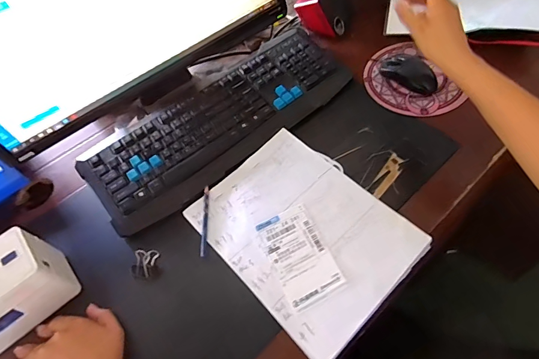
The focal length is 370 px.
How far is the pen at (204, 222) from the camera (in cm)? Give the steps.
Opposite edges: (207, 186), (202, 257)
True size across the line of sight: about 10.4 cm
Apparent size = sqrt((207 - 202)^2 + (257 - 186)^2) = 71 px
Distance = focal length * true size / apparent size = 370 * 10.4 / 71 = 54.2 cm
